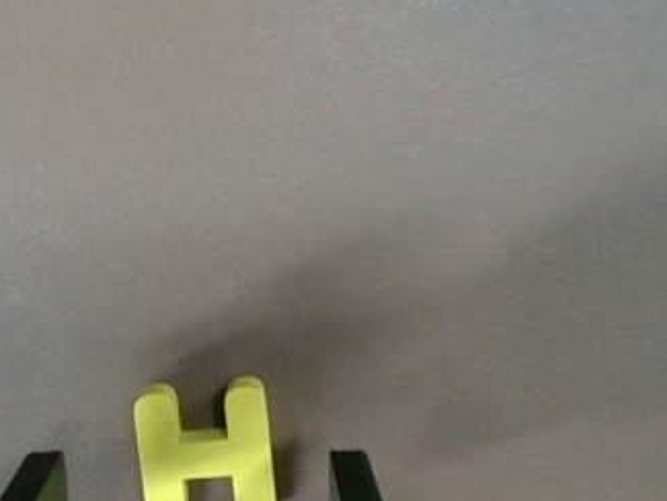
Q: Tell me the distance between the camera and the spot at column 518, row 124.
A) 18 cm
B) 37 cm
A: A) 18 cm
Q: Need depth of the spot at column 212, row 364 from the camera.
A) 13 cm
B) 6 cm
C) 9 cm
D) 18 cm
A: D) 18 cm
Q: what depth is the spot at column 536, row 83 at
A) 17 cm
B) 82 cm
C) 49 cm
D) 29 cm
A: A) 17 cm
